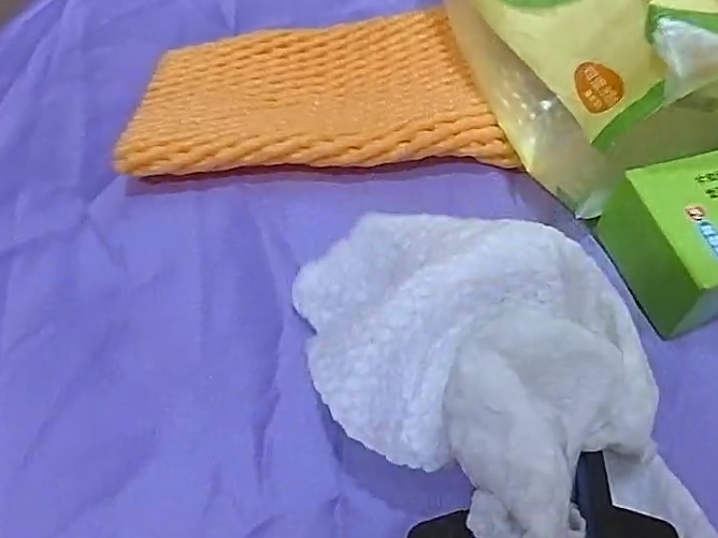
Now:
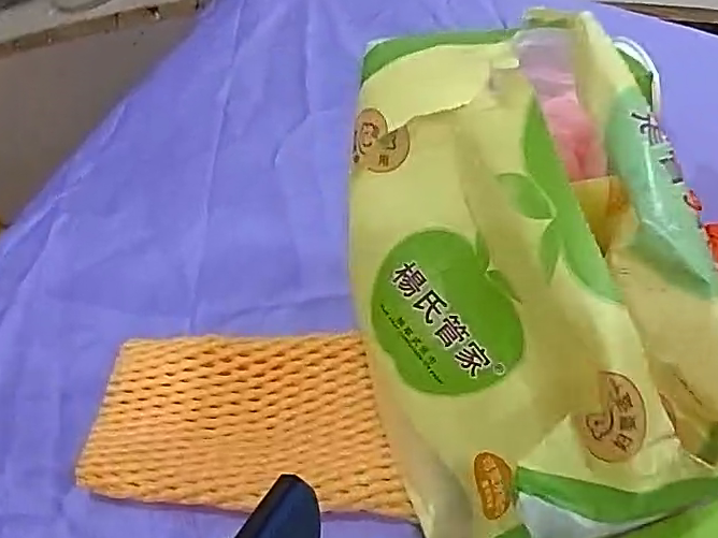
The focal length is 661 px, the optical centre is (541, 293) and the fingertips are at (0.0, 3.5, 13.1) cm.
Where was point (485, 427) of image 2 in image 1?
[586, 34]
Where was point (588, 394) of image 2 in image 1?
out of view
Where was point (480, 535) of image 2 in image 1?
[596, 126]
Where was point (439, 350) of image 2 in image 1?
out of view
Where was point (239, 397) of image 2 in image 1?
[302, 74]
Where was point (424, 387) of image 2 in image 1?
[521, 3]
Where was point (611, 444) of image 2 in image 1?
out of view
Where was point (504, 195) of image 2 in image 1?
out of view
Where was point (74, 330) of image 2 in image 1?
[98, 69]
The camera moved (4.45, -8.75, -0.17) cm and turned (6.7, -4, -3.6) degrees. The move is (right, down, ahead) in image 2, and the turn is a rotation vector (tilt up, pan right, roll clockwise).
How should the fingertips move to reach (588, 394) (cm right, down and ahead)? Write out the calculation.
Same point in image 1: out of view, so can't triangulate
Depth ~ 14.0 cm
Right of the camera = (x - centre x) * depth / focal length = (588 - 541) * 14.0 / 661 = 1.0 cm
Down from the camera = (y - centre y) * depth / focal length = (394 - 293) * 14.0 / 661 = 2.1 cm
Offset = (right, down, depth) - fingertips = (1.0, 2.1, 14.0) - (0.0, 3.5, 13.1) = (1.0, -1.4, 0.9) cm
Between the fingers? maybe
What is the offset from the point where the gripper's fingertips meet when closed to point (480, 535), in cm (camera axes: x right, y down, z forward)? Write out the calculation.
Same point in image 1: (596, 126)
Lens distortion: small
Without the rotation = (596, 126) rotated by (-6.7, 4, 3.6) degrees = (649, 210)
Shift in y = 210 - 535 = -325 px
Pixels from centre = 210 - 293 = -83 px
Depth = (focal length * move down - pixels from centre * move ahead) / shift = (661 * (-8.75) - (-83) * (-0.17)) / (-325) = (-5783.75 - 14.11) / (-325) = -5797.86 / (-325) = 17.8 cm
Right of the camera ~ -1.7 cm
Down from the camera ~ 6.9 cm
Offset = (right, down, depth) - fingertips = (-1.7, 6.9, 17.8) - (0.0, 3.5, 13.1) = (-1.7, 3.4, 4.7) cm
Between the fingers? no
